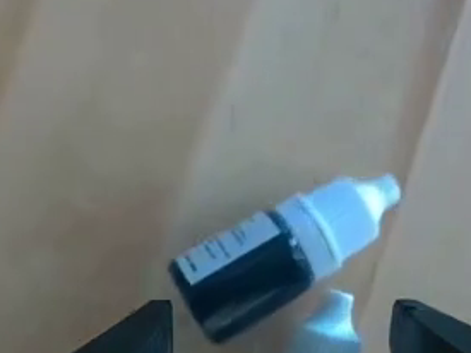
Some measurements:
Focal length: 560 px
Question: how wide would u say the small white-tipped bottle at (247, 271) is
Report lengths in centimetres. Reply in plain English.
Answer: Just about 1.5cm.

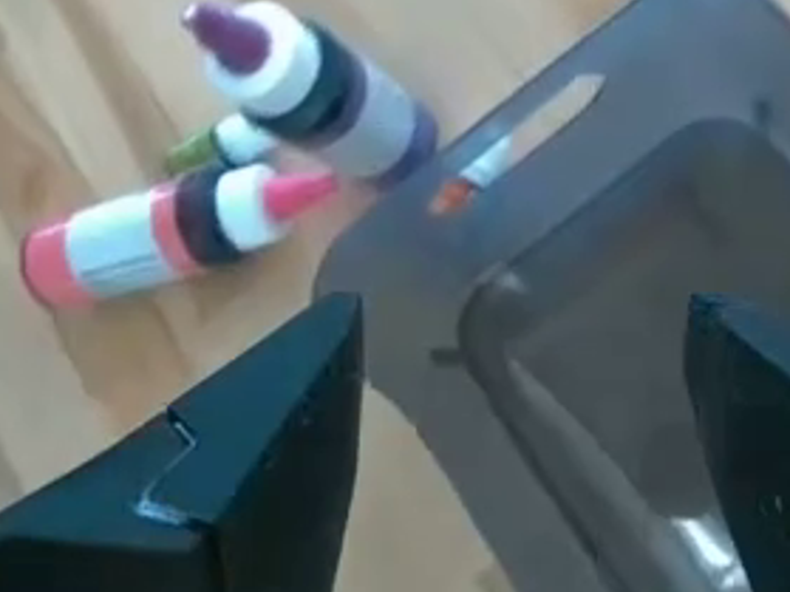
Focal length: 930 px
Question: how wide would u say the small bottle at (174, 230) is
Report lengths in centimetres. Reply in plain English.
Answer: Just about 3.3cm.

